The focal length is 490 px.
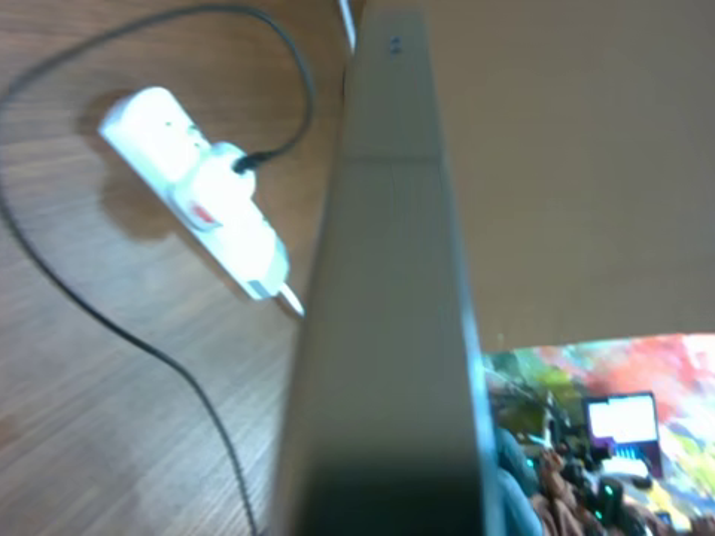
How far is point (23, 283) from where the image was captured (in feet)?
0.980

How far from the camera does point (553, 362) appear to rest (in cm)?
242.9

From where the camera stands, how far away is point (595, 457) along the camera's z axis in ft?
7.251

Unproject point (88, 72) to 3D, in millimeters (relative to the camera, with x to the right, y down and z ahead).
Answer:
(-190, -139, 354)

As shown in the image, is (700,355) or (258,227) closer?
(258,227)

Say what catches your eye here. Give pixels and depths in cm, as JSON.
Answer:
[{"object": "socket", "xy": [197, 188], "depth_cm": 36.4}]

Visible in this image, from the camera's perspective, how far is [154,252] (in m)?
0.383

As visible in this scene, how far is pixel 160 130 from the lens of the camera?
371 millimetres

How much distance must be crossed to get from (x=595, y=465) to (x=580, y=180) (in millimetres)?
1899

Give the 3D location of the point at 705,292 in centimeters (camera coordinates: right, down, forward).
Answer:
(60.7, 4.3, 79.6)

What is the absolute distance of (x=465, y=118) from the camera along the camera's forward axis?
2.765 ft

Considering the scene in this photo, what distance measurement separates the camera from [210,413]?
0.413 m

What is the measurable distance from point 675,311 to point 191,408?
0.827 meters

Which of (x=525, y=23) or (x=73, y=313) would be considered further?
(x=525, y=23)

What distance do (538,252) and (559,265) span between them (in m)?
0.046

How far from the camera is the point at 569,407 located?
236.2 centimetres

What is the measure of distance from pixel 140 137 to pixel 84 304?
12.3cm

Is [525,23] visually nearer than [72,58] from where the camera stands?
No
